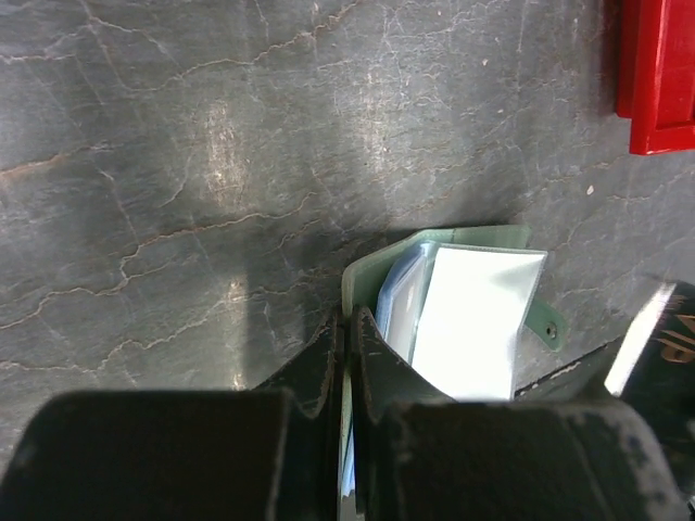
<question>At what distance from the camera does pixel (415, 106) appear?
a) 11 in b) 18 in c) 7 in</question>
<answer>c</answer>
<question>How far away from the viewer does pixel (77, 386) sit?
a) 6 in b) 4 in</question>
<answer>a</answer>
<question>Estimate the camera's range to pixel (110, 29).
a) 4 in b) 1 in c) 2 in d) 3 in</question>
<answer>a</answer>
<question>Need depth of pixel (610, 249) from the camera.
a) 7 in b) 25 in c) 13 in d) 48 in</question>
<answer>c</answer>
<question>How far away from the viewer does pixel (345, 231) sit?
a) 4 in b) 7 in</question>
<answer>b</answer>
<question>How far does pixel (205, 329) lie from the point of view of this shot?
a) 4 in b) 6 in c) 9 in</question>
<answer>b</answer>
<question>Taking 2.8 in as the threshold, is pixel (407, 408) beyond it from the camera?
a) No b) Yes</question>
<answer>a</answer>
